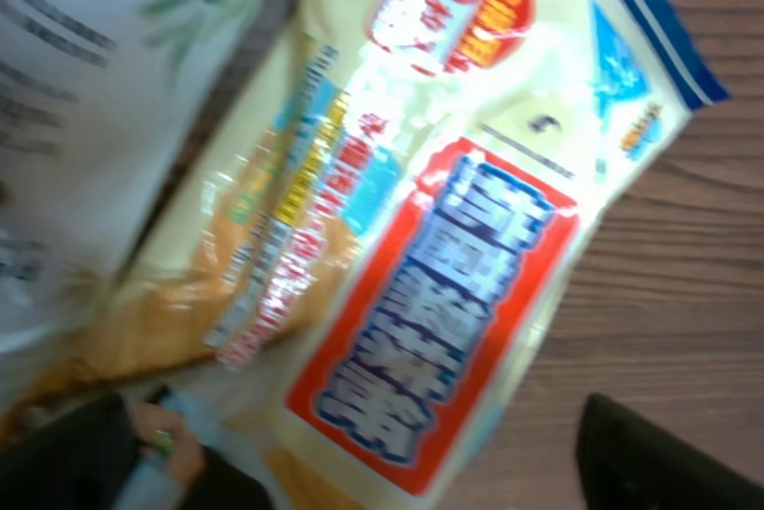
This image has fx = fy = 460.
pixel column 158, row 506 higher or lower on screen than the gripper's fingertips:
Lower.
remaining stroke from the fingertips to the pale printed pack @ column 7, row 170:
14 millimeters.
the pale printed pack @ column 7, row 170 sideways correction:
Left: 64 millimeters.
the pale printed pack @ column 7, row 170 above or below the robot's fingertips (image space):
Above.
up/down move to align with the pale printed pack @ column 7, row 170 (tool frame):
Up: 49 millimeters.
